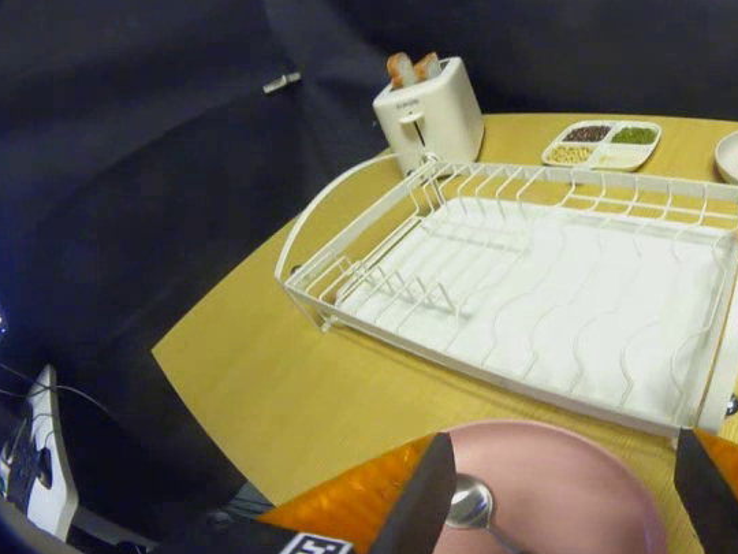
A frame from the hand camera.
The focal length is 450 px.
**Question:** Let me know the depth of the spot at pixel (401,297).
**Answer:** Approximately 18.1 in

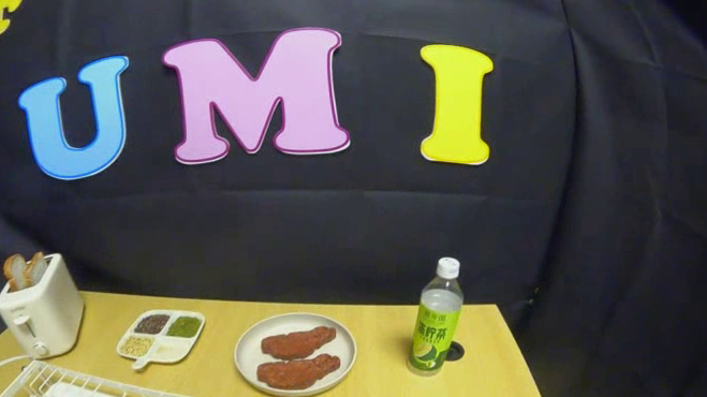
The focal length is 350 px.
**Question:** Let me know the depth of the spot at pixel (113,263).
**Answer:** Approximately 26.4 in

